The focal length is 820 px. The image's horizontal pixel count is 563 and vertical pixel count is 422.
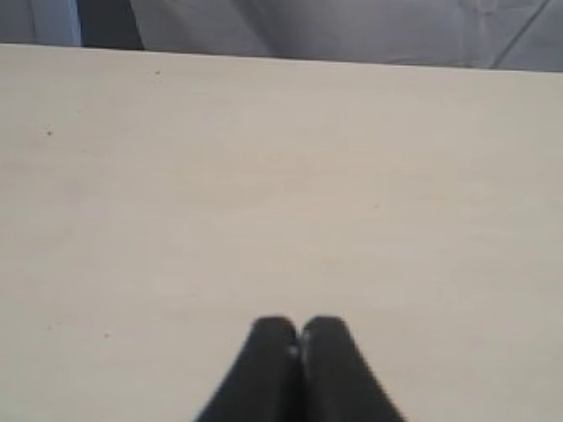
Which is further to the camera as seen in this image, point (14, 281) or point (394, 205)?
point (394, 205)

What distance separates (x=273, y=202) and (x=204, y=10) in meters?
0.482

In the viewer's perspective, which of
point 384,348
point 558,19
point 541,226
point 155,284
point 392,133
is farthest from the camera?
point 558,19

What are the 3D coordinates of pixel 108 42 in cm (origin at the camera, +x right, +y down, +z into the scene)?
(-22.3, -21.7, 105.9)

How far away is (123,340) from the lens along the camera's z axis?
400 mm

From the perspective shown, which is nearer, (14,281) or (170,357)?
(170,357)

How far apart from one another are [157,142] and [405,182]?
172mm

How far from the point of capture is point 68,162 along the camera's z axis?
21.33 inches

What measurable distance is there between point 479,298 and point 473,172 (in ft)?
0.424

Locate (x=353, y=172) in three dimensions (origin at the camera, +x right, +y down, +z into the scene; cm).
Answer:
(4.7, -2.5, 53.2)

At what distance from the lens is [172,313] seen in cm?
41.6

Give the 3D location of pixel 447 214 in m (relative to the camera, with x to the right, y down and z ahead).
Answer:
(0.099, 0.002, 0.492)

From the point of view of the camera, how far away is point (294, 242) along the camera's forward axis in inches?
18.37

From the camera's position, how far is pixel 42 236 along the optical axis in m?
0.471

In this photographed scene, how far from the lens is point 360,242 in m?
0.467

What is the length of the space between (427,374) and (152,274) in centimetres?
15.3

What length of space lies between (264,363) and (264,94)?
539mm

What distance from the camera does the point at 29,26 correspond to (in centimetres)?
110.4

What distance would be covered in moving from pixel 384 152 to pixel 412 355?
0.643 ft

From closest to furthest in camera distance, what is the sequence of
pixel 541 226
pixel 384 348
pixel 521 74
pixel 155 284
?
pixel 384 348
pixel 155 284
pixel 541 226
pixel 521 74

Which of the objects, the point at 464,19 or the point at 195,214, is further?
the point at 464,19

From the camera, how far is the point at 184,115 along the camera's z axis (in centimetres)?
59.8

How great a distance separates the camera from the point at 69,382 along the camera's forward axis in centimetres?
37.8
